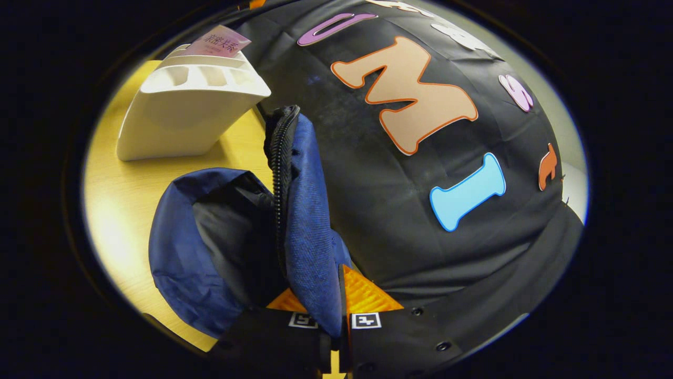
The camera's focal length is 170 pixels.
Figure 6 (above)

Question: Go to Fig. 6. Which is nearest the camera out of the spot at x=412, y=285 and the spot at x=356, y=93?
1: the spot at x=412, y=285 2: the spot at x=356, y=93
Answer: 2: the spot at x=356, y=93

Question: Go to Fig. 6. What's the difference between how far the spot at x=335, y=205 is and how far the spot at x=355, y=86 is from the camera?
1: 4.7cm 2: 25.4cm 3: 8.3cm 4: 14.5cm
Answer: 4: 14.5cm

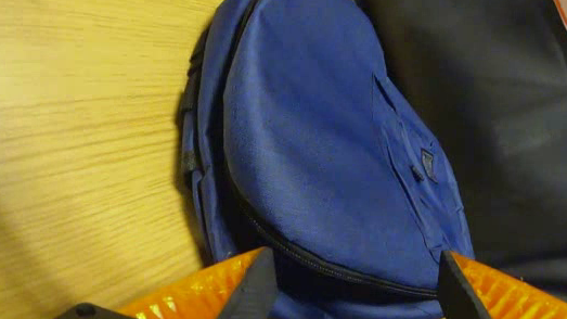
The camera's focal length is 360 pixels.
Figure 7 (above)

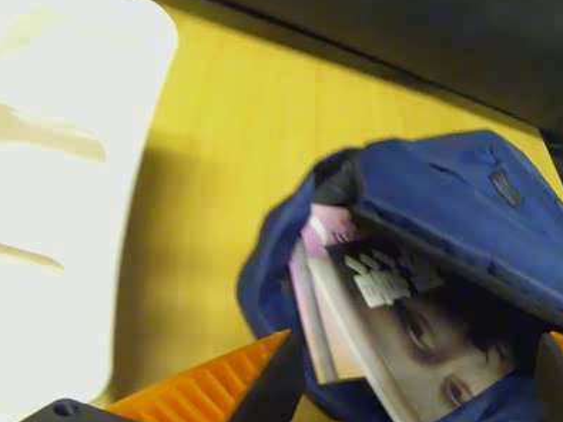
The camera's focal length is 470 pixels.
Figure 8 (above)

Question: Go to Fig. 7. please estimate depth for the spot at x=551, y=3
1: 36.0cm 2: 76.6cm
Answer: 1: 36.0cm

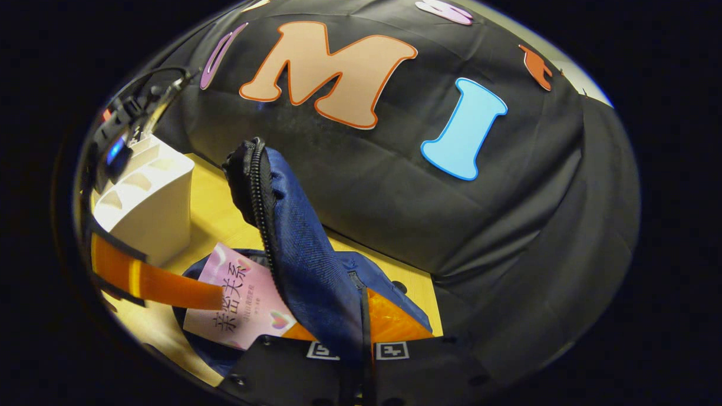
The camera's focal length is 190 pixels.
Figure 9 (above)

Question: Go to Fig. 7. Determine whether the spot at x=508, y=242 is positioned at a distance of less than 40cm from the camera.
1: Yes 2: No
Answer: 2: No

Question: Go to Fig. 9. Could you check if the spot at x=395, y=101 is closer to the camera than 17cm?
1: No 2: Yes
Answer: 1: No

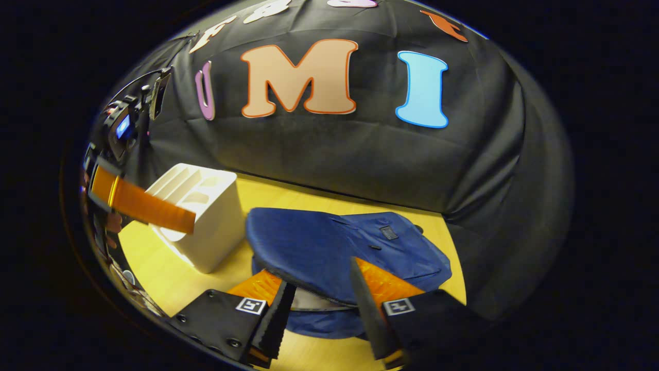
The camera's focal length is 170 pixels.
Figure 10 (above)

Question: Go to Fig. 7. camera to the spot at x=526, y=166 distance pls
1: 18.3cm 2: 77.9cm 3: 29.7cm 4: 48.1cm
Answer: 4: 48.1cm

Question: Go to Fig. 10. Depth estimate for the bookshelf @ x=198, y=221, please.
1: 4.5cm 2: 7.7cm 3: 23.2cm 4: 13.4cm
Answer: 3: 23.2cm

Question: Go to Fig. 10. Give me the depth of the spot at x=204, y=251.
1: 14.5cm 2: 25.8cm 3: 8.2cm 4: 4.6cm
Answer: 2: 25.8cm

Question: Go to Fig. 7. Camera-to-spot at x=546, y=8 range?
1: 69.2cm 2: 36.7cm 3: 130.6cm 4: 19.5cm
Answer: 2: 36.7cm

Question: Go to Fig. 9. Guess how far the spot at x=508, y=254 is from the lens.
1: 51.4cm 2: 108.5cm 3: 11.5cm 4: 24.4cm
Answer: 1: 51.4cm

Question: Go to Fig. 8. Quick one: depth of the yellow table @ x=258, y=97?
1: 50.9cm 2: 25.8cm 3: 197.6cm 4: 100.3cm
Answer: 1: 50.9cm

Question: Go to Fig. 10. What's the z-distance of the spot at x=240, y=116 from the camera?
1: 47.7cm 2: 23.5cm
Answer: 1: 47.7cm

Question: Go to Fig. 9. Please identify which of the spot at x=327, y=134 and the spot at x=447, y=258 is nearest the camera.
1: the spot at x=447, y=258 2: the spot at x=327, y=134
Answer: 2: the spot at x=327, y=134

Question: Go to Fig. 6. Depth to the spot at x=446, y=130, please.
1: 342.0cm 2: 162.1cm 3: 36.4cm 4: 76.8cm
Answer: 3: 36.4cm

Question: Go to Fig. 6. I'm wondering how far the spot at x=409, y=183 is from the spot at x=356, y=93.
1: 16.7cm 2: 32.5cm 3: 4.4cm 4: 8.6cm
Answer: 2: 32.5cm

